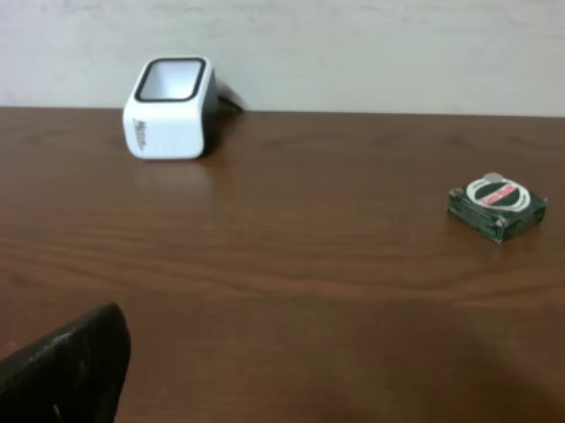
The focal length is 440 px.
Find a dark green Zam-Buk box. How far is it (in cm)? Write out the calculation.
Pixel: (495, 205)
Edges: (461, 187), (531, 225)
Span in pixels = √((531 - 461)² + (225 - 187)²) = 80 px
True span ≈ 6.9 cm
Depth = focal length · true span / span in pixels = 440 · 6.9 / 80 = 38.0 cm
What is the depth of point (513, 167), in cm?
48.7
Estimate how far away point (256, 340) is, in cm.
29.3
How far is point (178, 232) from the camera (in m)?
0.39
